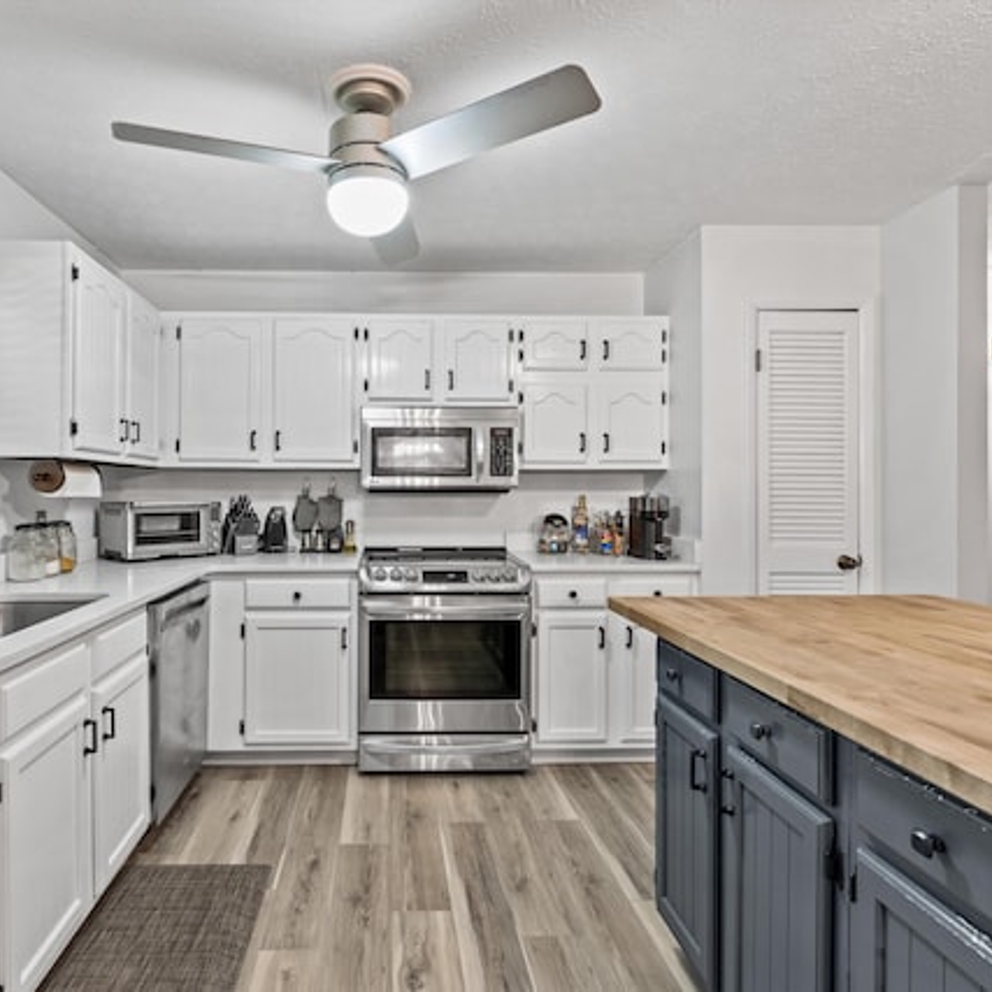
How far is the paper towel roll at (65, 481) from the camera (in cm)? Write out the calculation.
Edges: (27, 478), (102, 482)
Actual size ≈ 30.9 cm
Size in the image = √((102 - 27)² + (482 - 478)²) = 75 px
Focal length ≈ 670 px
Distance = focal length × actual size / size in the image = 670 × 30.9 / 75 = 276.0 cm
